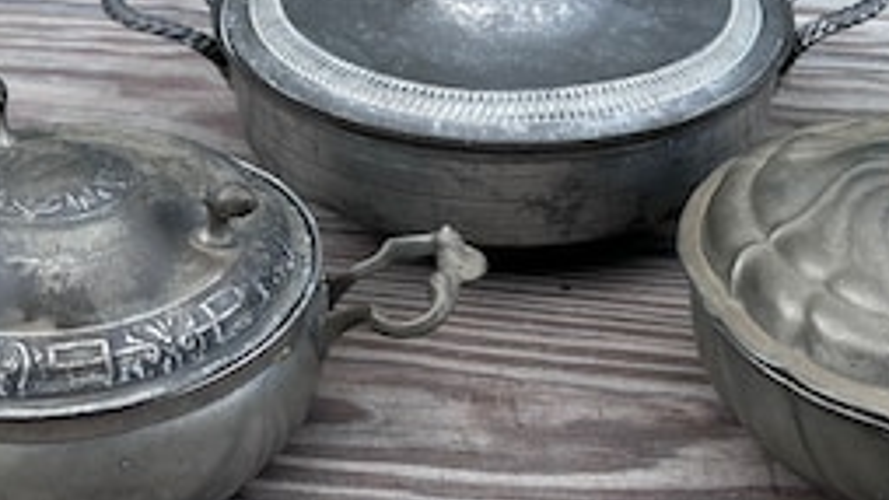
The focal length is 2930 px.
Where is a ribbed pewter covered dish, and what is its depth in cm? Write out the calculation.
Pixel: (498, 57)
Endpoints: (106, 8), (869, 15)
Span in the image = √((869 - 106)² + (15 - 8)²) = 763 px
Actual span ≈ 27.3 cm
Depth = focal length · actual span / span in the image = 2930 · 27.3 / 763 = 104.8 cm
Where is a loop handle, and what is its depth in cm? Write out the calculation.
Pixel: (439, 284)
Endpoints: (327, 319), (481, 253)
Span in the image = √((481 - 327)² + (319 - 253)²) = 168 px
Actual span ≈ 5.4 cm
Depth = focal length · actual span / span in the image = 2930 · 5.4 / 168 = 94.2 cm
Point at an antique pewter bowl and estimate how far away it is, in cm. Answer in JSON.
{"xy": [61, 323], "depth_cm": 89.0}
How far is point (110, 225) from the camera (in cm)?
91.1
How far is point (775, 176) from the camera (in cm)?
96.4
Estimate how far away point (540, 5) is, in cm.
106.1
